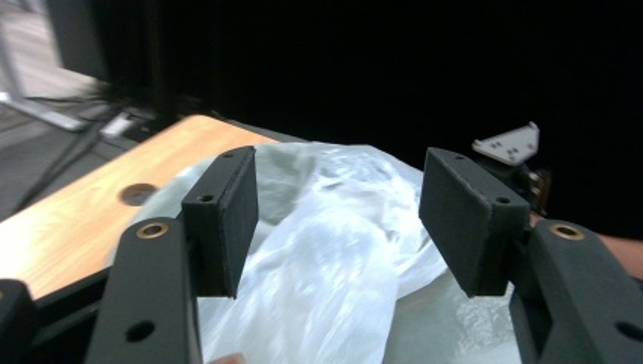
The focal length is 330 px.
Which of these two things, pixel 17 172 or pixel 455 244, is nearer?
pixel 455 244

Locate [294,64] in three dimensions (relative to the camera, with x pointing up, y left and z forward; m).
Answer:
(0.453, 0.102, 1.266)

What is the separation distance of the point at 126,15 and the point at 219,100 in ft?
1.648

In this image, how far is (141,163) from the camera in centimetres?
50.5

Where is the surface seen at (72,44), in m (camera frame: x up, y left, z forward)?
(0.673, 1.222, 1.599)

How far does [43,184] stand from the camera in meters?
1.269

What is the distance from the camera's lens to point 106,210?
1.366 feet

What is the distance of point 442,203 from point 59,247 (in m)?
0.421

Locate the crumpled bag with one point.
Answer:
[334,251]

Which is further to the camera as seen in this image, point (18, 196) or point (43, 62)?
point (43, 62)

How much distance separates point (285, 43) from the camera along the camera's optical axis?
1.248 meters

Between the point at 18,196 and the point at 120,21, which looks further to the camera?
the point at 120,21

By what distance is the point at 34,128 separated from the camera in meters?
1.515

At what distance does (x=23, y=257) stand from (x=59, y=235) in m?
0.037

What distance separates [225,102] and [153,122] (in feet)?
1.552

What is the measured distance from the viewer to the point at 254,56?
134.3cm

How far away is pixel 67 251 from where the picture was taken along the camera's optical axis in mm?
359

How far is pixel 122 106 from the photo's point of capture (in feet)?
5.839
